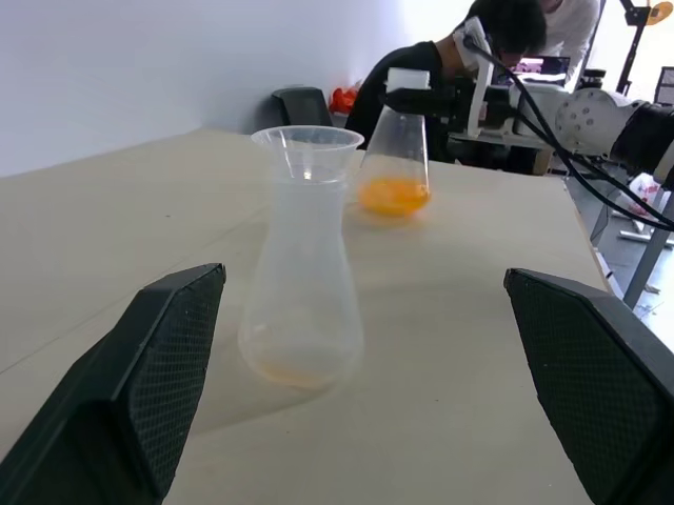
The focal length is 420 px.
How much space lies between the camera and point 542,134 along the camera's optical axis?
39.5 cm

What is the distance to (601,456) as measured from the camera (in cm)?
6.6

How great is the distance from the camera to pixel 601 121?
0.37 m

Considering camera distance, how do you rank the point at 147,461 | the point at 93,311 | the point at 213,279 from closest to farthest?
1. the point at 147,461
2. the point at 213,279
3. the point at 93,311

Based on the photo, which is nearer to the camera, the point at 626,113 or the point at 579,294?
the point at 579,294

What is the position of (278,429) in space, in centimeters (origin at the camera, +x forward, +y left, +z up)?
(23.5, 3.3, -10.1)

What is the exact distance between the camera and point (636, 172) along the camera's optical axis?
0.37 meters

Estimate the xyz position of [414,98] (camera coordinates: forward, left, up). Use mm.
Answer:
(419, -80, 158)

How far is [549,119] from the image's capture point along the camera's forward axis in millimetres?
391

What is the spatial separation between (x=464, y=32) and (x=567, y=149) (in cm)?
15.3

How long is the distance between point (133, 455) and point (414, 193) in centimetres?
45.1

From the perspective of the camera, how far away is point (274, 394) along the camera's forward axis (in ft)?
0.85

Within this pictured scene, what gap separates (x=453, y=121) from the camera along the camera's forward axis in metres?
0.41

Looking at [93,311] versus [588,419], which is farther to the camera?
[93,311]

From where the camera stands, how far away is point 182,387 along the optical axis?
7.3cm

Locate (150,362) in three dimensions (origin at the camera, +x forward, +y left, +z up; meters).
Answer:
(0.062, 0.028, -0.017)

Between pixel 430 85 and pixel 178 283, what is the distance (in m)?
0.41

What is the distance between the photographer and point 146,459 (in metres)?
0.06

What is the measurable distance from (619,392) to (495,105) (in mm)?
383

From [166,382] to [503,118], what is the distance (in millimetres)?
407

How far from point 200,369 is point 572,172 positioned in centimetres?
43.7

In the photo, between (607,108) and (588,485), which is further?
(607,108)

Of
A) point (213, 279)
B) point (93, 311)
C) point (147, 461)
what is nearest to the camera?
point (147, 461)
